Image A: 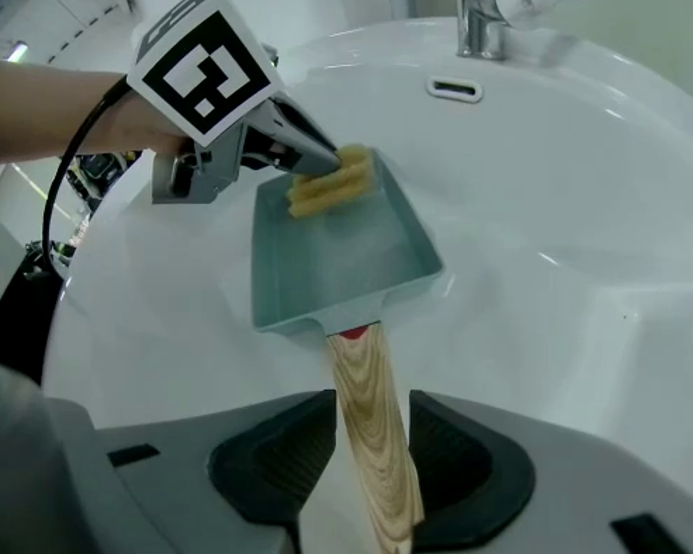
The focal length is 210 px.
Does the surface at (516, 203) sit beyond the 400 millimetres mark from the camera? Nope
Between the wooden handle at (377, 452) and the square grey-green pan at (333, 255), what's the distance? About 174 millimetres
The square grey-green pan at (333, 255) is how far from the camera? About 218 millimetres
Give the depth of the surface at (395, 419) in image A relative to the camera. About 95 millimetres
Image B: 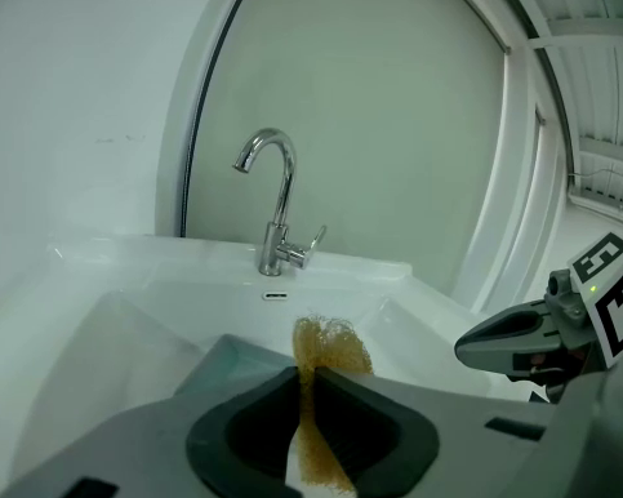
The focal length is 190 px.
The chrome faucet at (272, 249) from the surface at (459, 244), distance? About 1205 millimetres
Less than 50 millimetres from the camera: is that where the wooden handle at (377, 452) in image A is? Nope
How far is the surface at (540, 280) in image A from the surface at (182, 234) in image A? About 478 millimetres
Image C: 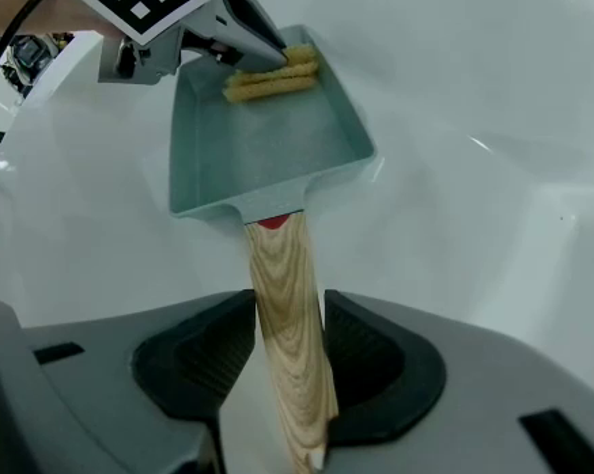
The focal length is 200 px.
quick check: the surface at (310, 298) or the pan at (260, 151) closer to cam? The surface at (310, 298)
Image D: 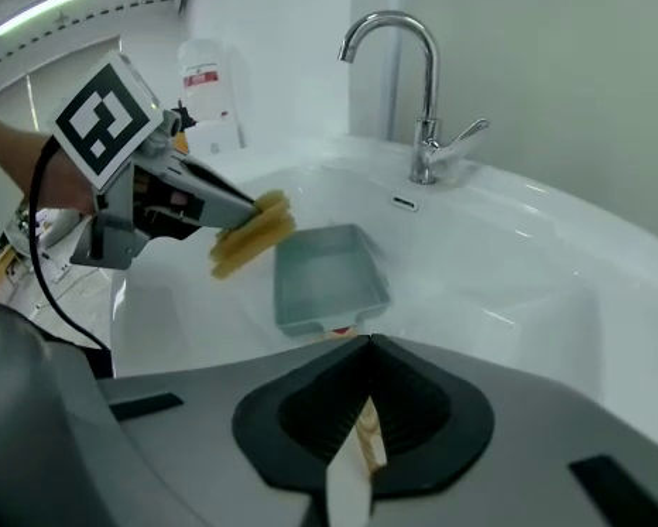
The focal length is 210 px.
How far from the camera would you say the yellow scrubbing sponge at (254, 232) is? About 207 millimetres
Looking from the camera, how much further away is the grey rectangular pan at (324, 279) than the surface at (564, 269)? About 201 millimetres
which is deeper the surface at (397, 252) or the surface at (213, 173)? The surface at (397, 252)
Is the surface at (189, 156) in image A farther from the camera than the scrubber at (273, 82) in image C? Nope
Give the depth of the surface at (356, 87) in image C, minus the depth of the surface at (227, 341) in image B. -149 millimetres
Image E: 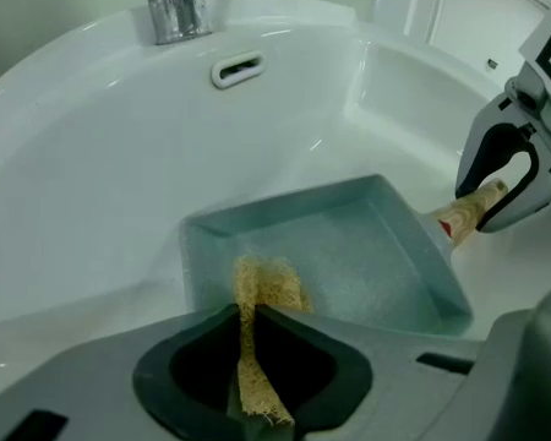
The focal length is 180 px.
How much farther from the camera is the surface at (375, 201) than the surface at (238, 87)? About 73 millimetres
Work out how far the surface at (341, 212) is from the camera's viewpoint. About 188 millimetres
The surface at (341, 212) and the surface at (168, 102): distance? About 175 millimetres
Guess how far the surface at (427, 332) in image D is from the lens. About 277 millimetres
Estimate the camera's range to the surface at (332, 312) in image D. About 320 millimetres
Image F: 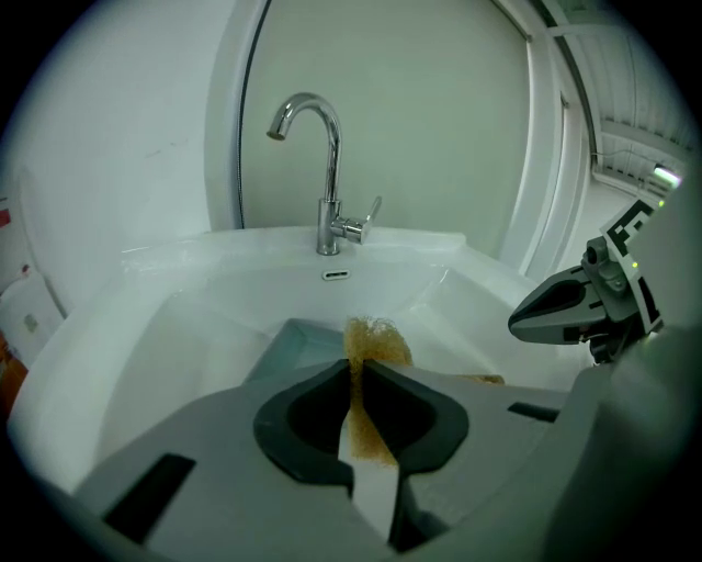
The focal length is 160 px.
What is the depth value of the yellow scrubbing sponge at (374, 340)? About 116 millimetres
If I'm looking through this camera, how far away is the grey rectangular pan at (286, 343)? About 273 millimetres
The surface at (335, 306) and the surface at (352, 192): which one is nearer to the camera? The surface at (335, 306)
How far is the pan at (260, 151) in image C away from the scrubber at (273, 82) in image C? About 76 millimetres
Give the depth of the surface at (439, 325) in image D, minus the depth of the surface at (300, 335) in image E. 215 millimetres
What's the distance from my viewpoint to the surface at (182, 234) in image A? About 309 millimetres
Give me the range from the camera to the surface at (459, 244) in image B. About 1062 millimetres
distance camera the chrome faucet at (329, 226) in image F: About 308 millimetres
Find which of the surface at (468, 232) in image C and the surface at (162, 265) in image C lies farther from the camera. The surface at (162, 265) in image C
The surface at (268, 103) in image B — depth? About 489 millimetres
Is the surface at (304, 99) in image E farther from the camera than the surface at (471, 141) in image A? Yep
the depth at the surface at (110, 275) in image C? About 176 millimetres
